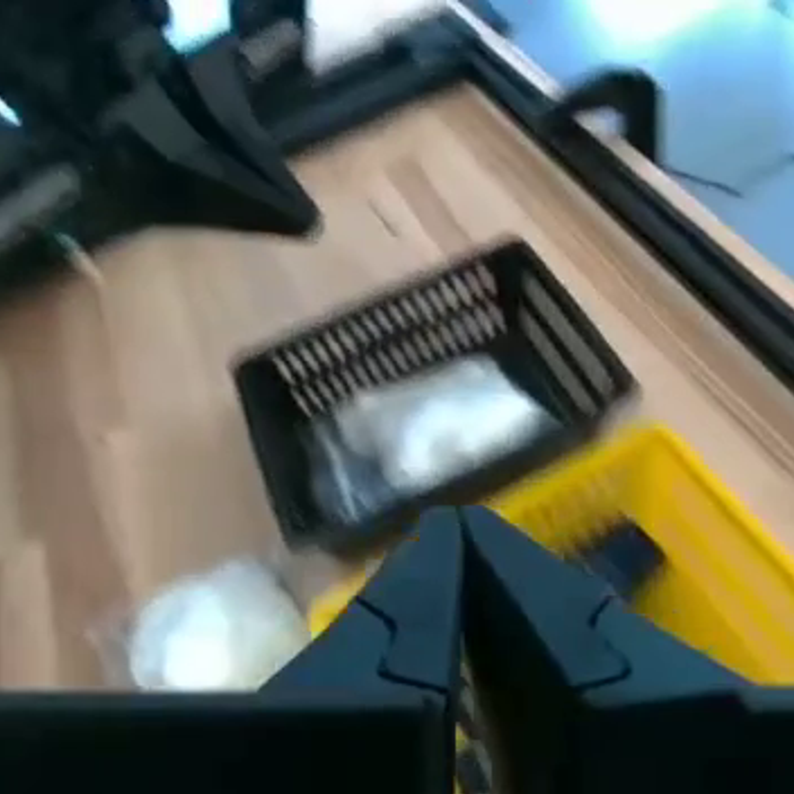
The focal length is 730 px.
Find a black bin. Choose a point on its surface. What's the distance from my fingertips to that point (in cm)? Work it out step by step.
Where the fingertips would meet: pixel (469, 529), depth ≈ 10.9 cm
Black bin: pixel (490, 307), depth ≈ 37.4 cm
Forward = object depth - fingertip depth = 37.4 - 10.9 = 26.5 cm
Right of the fingertips ≈ 3.7 cm
Down from the fingertips ≈ -6.8 cm
Straight-line distance = √(forward² + right² + down²) = √(26.5² + 3.7² + (-6.8)²) = 27.6 cm
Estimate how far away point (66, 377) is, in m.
0.452
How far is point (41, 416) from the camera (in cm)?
43.6
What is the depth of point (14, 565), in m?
0.376
